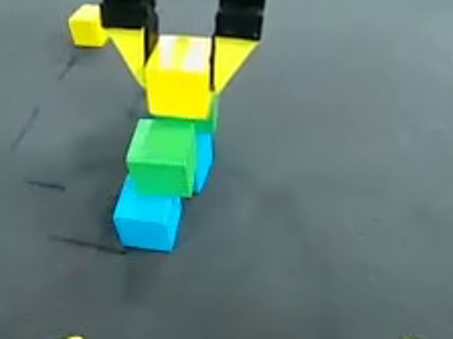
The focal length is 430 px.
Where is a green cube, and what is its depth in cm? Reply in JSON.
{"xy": [164, 142], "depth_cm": 21.1}
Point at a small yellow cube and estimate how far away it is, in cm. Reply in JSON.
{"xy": [87, 31], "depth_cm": 35.2}
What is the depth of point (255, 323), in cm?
21.3
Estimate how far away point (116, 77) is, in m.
0.336
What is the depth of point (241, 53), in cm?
19.1
